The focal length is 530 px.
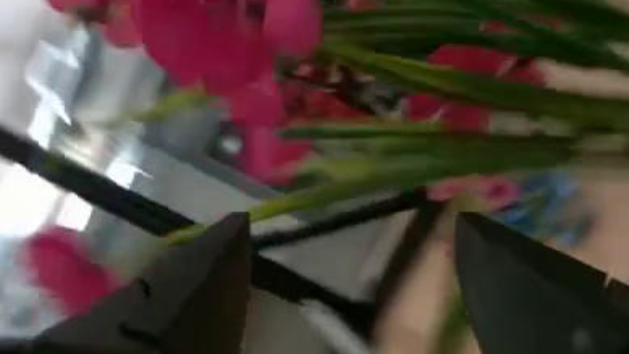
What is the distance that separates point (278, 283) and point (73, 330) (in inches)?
28.77

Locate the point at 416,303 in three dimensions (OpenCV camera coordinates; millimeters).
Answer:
(132, 163, 700)

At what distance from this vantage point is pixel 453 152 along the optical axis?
0.13 m

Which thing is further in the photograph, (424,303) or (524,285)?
(424,303)

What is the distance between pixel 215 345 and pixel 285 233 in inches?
27.14

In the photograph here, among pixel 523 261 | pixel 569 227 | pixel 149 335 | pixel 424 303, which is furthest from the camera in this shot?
pixel 424 303

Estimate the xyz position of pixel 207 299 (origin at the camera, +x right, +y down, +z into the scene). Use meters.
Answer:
(-0.015, 0.017, 0.076)

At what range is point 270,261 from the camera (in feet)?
2.57

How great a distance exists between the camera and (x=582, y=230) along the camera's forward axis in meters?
0.44

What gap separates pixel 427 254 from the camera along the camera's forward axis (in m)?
0.74

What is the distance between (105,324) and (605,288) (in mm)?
65

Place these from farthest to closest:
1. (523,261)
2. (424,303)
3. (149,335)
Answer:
(424,303) > (523,261) > (149,335)

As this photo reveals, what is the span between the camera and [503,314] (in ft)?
0.28

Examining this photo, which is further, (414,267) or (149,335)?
(414,267)

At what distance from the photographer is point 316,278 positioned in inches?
31.50

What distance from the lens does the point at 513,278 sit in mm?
82

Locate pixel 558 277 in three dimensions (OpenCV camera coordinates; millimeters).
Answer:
(34, 14, 75)

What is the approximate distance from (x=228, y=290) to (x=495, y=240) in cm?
4.5

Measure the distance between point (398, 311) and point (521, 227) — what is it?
0.988ft

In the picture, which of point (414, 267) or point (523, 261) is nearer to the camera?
point (523, 261)

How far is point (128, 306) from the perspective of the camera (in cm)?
6.8

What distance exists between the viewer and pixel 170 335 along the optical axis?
0.06 meters

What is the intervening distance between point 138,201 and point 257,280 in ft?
0.68
